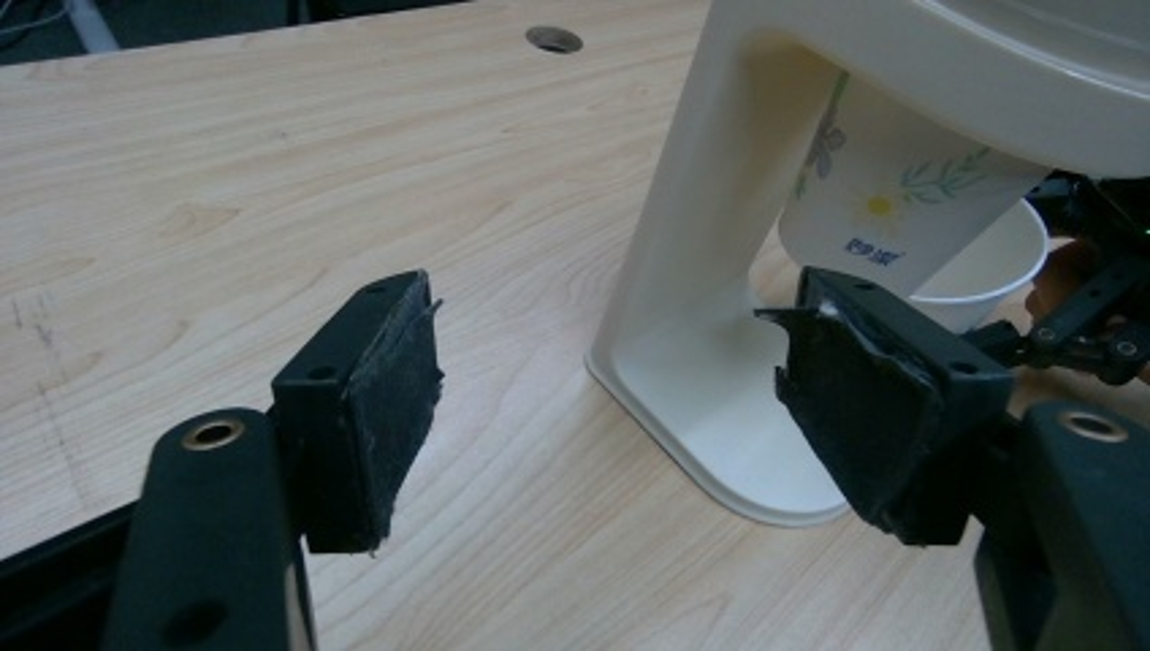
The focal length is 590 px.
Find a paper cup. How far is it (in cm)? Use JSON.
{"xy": [904, 188], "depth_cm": 16.3}
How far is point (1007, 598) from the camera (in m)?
0.067
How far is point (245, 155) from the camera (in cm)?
33.5
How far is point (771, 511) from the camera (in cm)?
24.2
